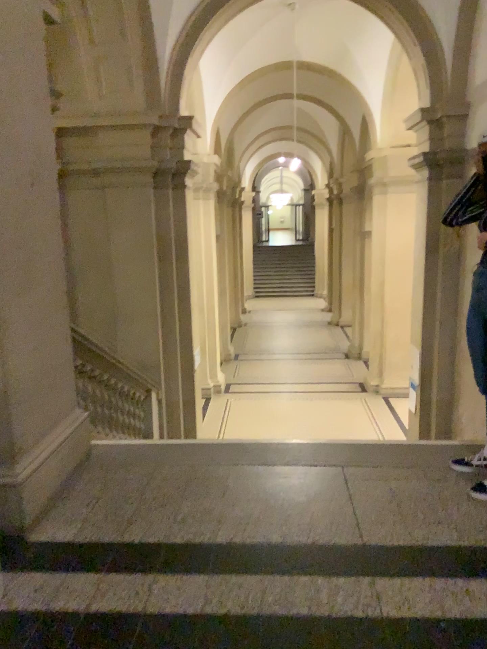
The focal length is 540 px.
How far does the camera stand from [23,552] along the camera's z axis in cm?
207

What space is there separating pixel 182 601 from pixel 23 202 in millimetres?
1722

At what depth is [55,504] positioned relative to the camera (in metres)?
2.48

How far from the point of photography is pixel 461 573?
197 centimetres

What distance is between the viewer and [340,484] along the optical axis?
2654mm

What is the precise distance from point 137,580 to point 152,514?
459 millimetres

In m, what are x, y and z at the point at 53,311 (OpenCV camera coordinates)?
(-0.94, -0.03, 2.67)

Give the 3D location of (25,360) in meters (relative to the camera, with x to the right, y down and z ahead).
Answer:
(-0.95, 0.19, 2.35)

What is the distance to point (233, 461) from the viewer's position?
114 inches

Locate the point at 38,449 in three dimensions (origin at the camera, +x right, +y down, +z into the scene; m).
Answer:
(-0.93, 0.60, 2.44)

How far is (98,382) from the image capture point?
463 centimetres

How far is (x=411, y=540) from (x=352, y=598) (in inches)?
17.8

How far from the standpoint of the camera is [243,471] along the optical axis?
2.80m

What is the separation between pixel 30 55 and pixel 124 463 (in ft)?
6.74

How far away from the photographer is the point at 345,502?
248 cm

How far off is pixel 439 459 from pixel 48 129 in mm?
2634

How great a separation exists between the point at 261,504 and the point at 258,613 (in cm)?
68

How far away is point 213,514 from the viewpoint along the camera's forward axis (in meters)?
2.39
